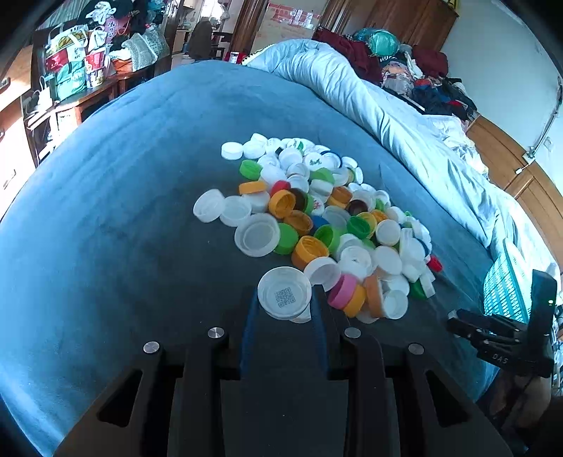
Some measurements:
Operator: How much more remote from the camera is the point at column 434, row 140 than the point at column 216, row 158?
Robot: around 509 millimeters
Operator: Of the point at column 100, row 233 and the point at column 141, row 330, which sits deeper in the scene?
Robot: the point at column 100, row 233
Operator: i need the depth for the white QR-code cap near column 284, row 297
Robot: around 117 millimeters
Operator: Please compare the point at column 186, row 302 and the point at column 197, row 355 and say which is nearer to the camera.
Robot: the point at column 197, row 355
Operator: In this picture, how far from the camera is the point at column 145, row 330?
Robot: around 118 millimeters
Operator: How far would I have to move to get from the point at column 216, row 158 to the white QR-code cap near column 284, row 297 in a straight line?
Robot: around 226 millimeters
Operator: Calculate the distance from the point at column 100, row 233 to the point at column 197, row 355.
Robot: around 166 millimeters
